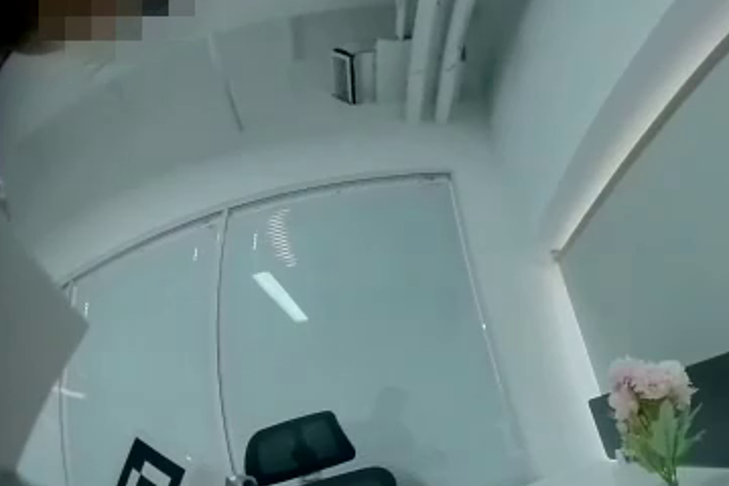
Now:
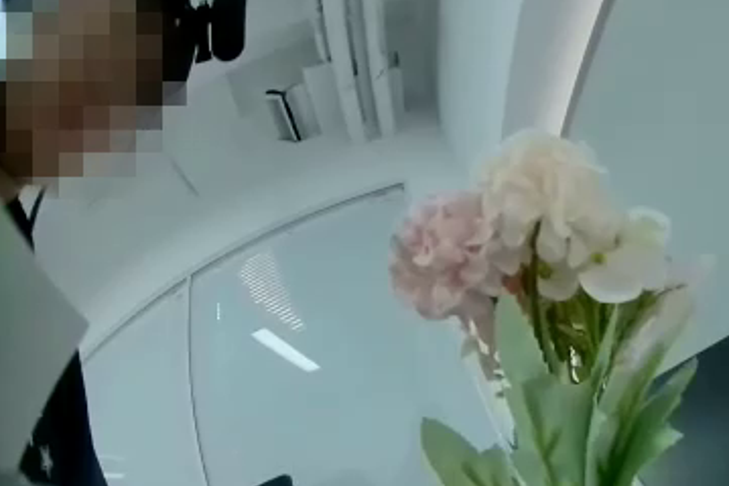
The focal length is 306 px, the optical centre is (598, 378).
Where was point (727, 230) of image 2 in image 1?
[715, 295]
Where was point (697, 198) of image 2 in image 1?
[701, 269]
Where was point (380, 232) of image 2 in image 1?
[424, 214]
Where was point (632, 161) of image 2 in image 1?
[662, 228]
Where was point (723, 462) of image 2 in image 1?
[689, 437]
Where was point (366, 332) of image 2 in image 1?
[402, 301]
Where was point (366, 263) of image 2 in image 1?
[408, 239]
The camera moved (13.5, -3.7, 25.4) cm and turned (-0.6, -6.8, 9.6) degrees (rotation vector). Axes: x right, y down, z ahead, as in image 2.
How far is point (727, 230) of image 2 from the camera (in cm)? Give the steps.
Same point in image 1: (715, 295)
Lens distortion: too large to triangulate
Depth by eye ≈ 43.8 cm
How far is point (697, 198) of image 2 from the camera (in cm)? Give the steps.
Same point in image 1: (701, 269)
Lens distortion: too large to triangulate
Depth by eye ≈ 45.8 cm
